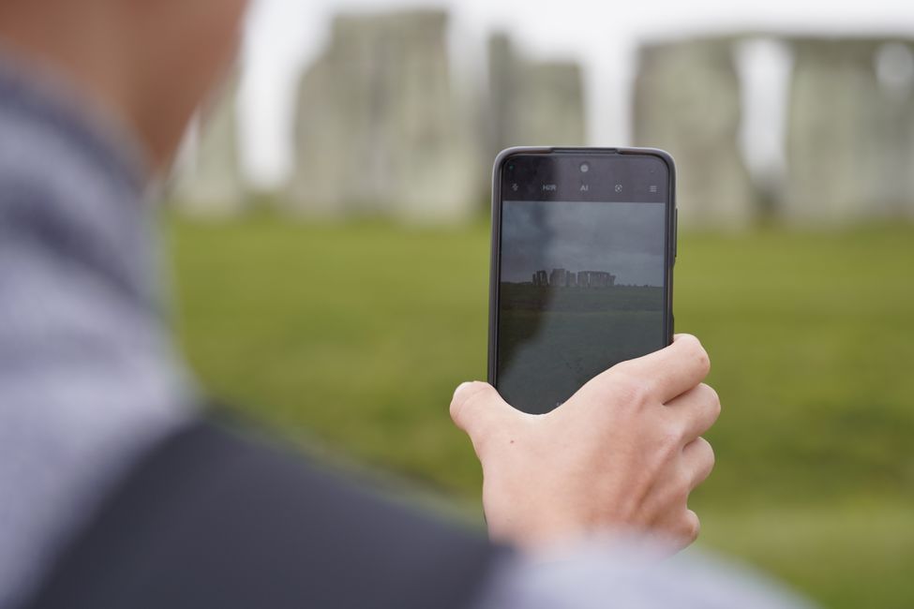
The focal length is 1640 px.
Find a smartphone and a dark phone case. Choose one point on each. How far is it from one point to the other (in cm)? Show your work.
Smartphone: at (576, 266), depth: about 69.3 cm
Dark phone case: at (498, 232), depth: about 69.6 cm
Offset in the image plane: about 3.6 cm
Depth offset = 69.6 - 69.3 = 0.3 cm
Total distance = sqrt(offset in the image plane^2 + depth offset^2) = sqrt(3.6^2 + 0.3^2) = 3.6 cm
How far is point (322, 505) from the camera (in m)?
0.459
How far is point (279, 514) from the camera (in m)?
0.454
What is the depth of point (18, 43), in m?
0.486
